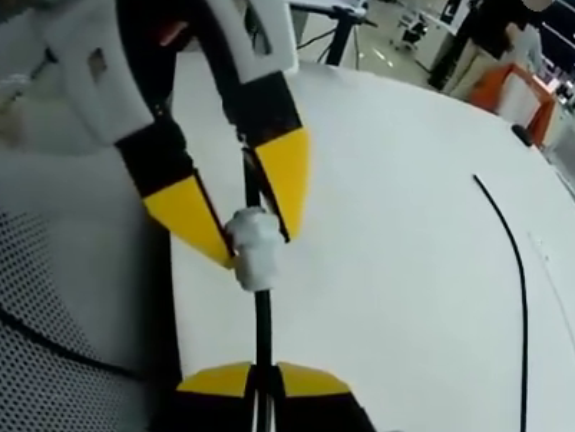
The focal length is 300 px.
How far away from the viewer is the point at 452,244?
33.4cm

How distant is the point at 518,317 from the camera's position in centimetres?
29.2

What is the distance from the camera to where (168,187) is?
0.341ft

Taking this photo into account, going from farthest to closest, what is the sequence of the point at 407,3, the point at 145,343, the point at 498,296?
1. the point at 407,3
2. the point at 498,296
3. the point at 145,343

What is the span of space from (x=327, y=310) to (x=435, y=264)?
149 mm

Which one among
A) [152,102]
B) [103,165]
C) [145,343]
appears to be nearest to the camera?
[152,102]

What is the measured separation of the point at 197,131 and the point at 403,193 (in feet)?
0.869

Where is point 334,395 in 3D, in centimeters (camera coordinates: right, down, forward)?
(1.5, 5.3, 7.9)

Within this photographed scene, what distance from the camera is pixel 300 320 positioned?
0.228 meters

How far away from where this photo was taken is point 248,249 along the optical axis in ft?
0.377

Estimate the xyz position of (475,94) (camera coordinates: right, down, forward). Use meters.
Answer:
(1.467, -0.958, 1.888)

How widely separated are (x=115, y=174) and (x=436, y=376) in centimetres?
36.5

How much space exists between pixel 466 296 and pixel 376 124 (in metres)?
0.298

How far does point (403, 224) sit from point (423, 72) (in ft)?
14.198

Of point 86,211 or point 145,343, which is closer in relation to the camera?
point 145,343

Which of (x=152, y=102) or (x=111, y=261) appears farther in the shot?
(x=111, y=261)

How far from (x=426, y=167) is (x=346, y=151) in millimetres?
141

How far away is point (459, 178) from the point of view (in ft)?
1.442

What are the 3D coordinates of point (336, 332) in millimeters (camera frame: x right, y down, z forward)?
(40, 93, 230)

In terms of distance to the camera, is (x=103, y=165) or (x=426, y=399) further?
(x=103, y=165)

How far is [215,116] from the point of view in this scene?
1.193 feet

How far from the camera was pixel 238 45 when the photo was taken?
0.091 meters

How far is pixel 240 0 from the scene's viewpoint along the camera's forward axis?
0.085 metres
